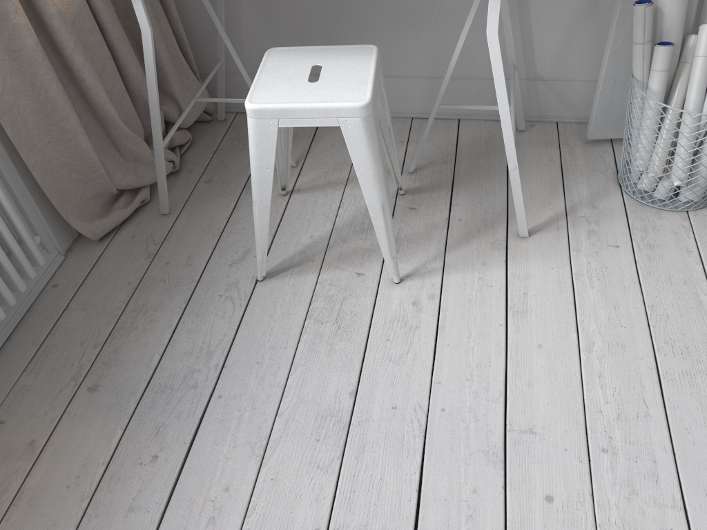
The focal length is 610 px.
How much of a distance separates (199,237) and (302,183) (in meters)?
0.39

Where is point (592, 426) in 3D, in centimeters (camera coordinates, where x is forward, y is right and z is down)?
(135, 53, 36)

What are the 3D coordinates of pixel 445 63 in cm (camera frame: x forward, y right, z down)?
(213, 32, -70)

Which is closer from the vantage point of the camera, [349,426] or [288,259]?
[349,426]

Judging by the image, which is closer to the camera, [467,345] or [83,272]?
[467,345]

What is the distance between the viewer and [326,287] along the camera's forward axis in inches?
67.3

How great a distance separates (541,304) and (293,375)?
671mm

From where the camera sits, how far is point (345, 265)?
5.79ft

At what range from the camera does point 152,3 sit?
1.99m

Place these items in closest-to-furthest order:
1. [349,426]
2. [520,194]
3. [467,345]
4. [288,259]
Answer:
1. [349,426]
2. [467,345]
3. [520,194]
4. [288,259]

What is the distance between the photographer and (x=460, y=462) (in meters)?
1.31

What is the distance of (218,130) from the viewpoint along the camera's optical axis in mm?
2331

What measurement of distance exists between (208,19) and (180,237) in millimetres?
829

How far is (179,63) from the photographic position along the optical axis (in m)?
2.10

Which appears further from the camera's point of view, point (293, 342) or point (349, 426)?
point (293, 342)

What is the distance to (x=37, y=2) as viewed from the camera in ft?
4.93

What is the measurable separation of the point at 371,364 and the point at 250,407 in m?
0.31

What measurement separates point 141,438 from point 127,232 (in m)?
0.77

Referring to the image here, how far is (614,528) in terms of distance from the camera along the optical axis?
119 centimetres

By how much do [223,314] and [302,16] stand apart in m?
1.10

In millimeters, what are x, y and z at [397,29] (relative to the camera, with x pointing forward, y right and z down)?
(2081, 149, -794)

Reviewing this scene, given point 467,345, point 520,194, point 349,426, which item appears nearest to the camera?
point 349,426

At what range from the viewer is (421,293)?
1666 millimetres
